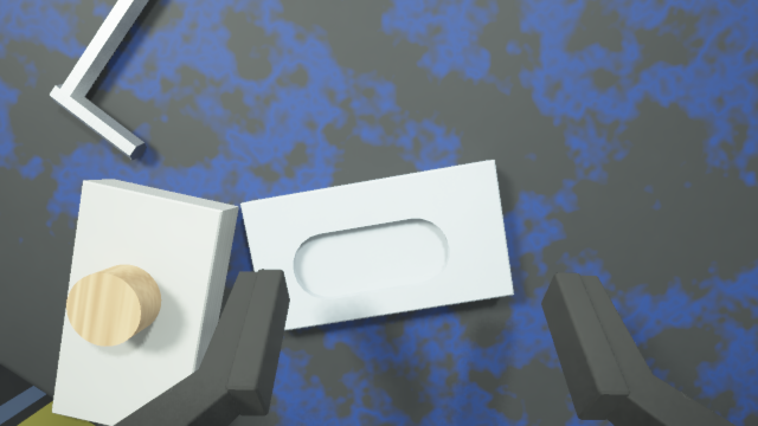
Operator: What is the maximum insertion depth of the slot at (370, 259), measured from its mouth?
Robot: About 3 mm.
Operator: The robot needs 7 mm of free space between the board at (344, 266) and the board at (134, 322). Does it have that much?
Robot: No.
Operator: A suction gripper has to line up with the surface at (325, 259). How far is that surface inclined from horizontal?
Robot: About 0°.
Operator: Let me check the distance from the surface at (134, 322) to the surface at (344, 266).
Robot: About 61 mm.
